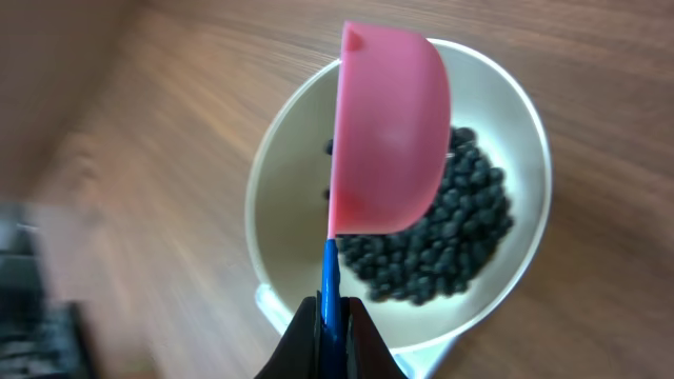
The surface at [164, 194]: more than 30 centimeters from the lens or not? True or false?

true

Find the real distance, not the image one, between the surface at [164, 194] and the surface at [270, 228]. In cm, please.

It's about 30.3 centimeters.

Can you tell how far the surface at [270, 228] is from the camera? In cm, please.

It's 22.5 centimeters away.

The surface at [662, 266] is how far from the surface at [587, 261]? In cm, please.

Somewhere around 3.3 centimeters.

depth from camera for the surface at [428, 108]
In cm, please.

Close to 10.1 centimeters.

